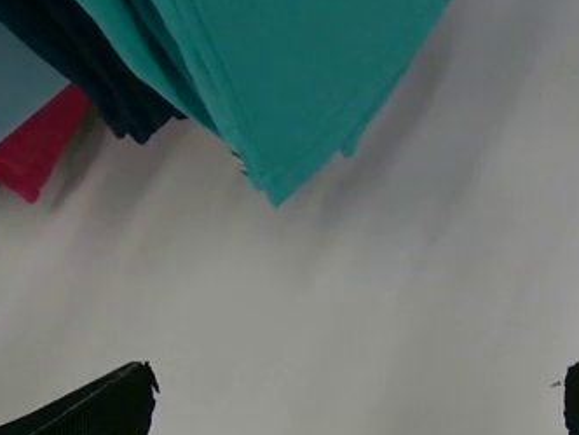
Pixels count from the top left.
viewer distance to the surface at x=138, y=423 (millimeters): 142
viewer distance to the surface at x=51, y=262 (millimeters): 613
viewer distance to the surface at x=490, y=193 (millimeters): 507
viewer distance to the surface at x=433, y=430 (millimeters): 427
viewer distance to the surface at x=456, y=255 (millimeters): 488
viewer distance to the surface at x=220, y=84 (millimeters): 322
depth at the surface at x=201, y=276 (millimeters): 553
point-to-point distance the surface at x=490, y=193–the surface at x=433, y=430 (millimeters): 186
